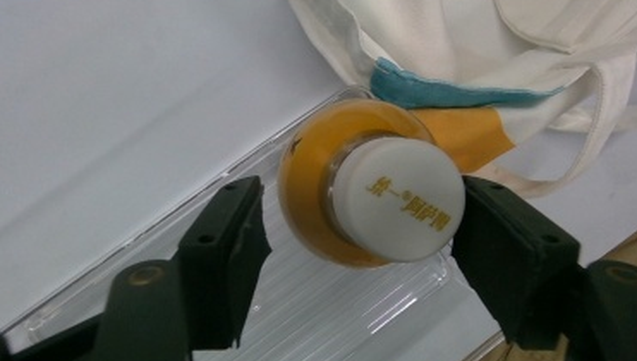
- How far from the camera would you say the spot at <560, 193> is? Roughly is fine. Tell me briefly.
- Looking through the camera, the spot at <560, 193> is about 28cm away.
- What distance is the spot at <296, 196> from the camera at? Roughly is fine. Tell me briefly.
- The camera is separated from the spot at <296, 196> by 10cm.
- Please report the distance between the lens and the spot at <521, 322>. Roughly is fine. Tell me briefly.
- The spot at <521, 322> appears at a camera distance of 7cm.
